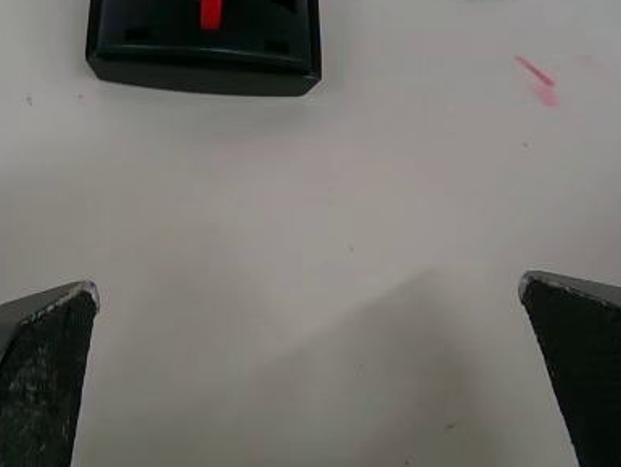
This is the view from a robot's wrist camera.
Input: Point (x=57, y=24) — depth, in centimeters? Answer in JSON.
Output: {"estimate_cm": 15.3}
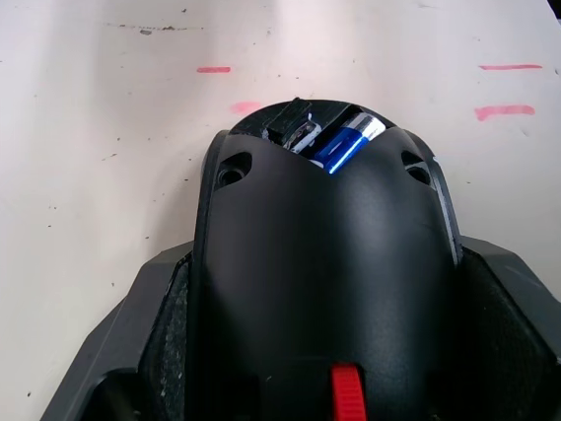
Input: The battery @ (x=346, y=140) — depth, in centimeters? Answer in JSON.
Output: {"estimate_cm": 9.3}
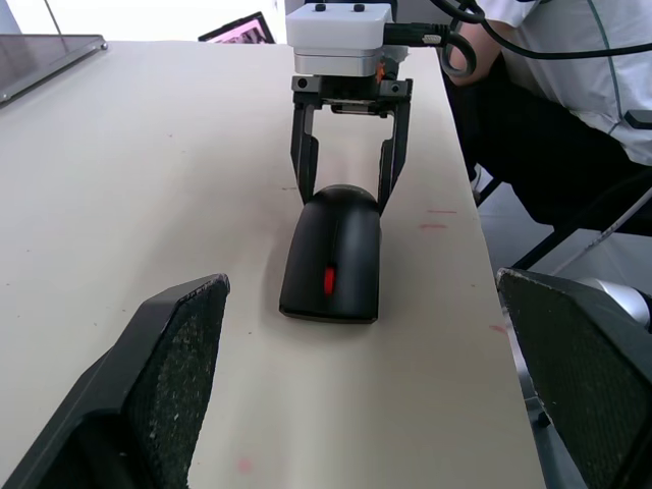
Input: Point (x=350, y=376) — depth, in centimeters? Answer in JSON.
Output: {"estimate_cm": 20.3}
